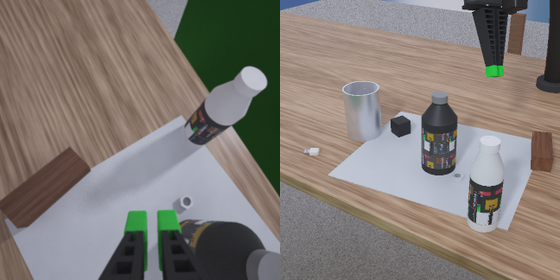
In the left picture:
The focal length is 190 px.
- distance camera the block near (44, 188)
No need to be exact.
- Roughly 0.24 meters.
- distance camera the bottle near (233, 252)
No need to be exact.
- Roughly 0.15 meters.
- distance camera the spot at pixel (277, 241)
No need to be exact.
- Roughly 0.29 meters.
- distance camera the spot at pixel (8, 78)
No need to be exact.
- Roughly 0.33 meters.
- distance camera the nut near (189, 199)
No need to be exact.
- Roughly 0.29 meters.
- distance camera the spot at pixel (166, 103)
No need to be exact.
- Roughly 0.35 meters.
